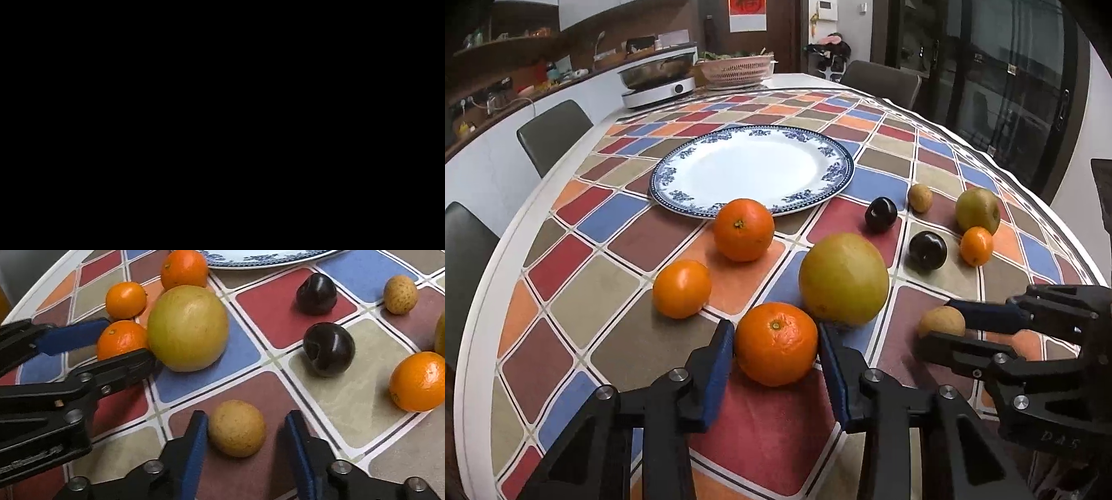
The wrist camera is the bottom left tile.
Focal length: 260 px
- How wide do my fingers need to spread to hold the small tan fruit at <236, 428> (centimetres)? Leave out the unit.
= 2.6
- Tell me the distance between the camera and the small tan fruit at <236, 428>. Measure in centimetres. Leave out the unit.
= 10.8
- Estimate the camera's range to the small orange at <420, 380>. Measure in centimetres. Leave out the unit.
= 10.2
